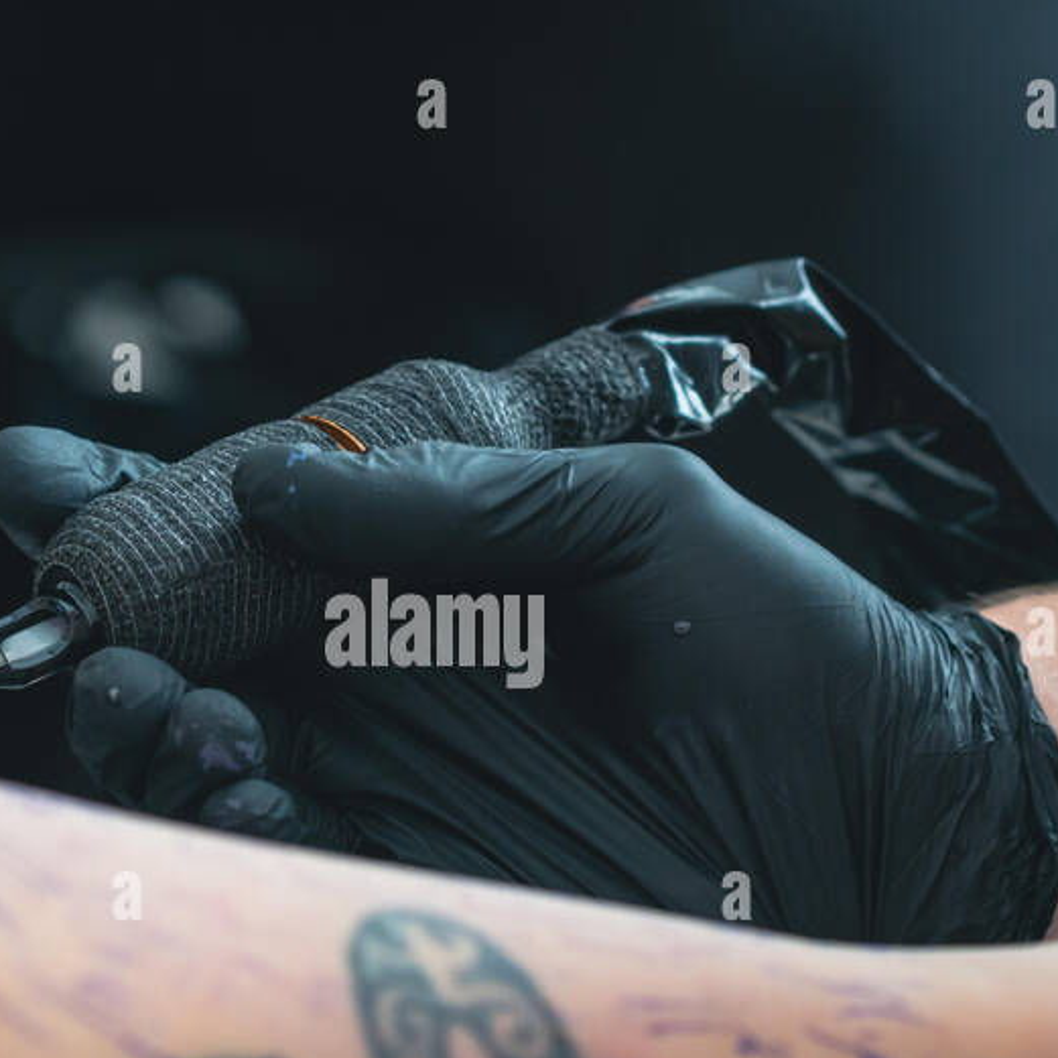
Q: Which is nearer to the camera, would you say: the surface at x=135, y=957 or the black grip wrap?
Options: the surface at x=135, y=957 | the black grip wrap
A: the surface at x=135, y=957
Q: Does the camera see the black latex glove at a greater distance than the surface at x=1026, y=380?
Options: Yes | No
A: No
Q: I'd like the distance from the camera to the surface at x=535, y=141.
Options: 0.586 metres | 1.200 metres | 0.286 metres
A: 0.586 metres
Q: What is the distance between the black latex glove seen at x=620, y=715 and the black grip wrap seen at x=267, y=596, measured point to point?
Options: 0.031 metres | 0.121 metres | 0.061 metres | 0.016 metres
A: 0.061 metres
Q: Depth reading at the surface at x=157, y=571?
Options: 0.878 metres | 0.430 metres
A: 0.430 metres
